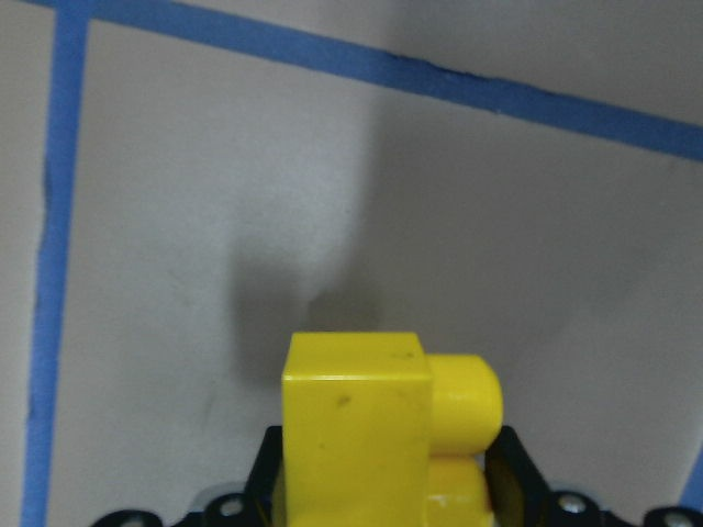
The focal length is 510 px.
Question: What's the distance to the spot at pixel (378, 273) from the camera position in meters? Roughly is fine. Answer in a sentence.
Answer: Along the camera's viewing axis, the spot at pixel (378, 273) is 0.17 m out.

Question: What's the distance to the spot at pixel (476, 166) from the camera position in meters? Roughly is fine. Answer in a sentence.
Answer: Along the camera's viewing axis, the spot at pixel (476, 166) is 0.16 m out.

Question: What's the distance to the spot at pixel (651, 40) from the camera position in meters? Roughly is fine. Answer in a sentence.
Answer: Along the camera's viewing axis, the spot at pixel (651, 40) is 0.15 m out.

